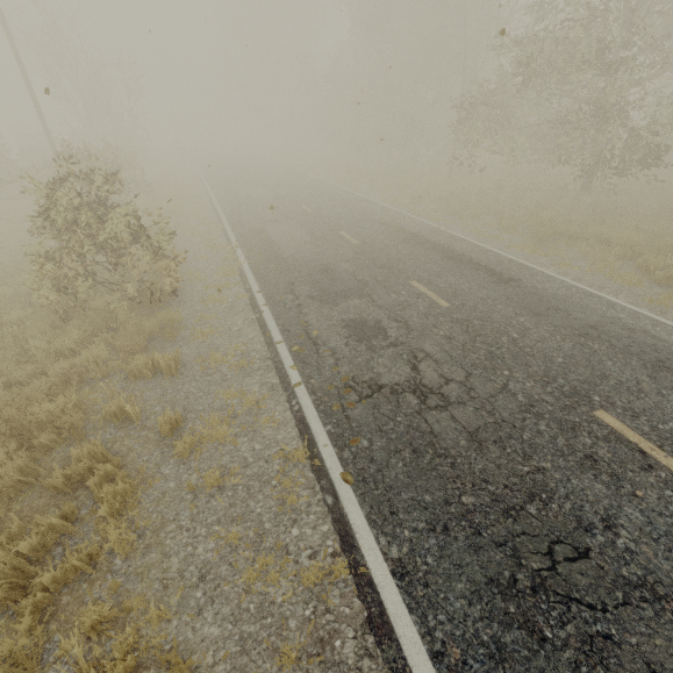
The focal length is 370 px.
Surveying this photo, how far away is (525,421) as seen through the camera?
5053mm

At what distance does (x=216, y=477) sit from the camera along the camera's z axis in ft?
14.9

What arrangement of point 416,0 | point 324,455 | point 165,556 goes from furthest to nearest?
point 416,0 → point 324,455 → point 165,556

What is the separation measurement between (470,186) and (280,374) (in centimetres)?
1697

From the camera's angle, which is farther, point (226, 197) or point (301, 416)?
point (226, 197)

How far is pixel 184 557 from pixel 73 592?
1043mm

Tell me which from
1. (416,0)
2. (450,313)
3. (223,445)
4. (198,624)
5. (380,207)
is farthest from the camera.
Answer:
(416,0)

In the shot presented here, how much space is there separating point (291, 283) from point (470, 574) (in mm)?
7437

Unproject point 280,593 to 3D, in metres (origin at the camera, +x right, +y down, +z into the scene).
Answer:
(-0.54, 2.46, 3.53)

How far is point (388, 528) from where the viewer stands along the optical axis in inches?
153

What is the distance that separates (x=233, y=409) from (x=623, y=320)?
7569mm

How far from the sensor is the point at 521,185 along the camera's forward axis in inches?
718

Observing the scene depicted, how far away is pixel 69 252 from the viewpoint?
322 inches

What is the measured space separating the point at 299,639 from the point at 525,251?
11648 millimetres

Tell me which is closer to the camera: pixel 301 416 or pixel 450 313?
pixel 301 416

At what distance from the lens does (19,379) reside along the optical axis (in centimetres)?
656

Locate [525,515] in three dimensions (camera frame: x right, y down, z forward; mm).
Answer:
(1968, 1866, 3926)

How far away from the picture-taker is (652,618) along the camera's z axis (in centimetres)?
312

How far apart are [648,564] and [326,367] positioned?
4451mm

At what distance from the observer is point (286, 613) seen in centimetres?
339

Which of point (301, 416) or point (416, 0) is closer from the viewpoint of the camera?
point (301, 416)

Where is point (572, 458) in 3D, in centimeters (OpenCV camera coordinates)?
(280, 145, 451)
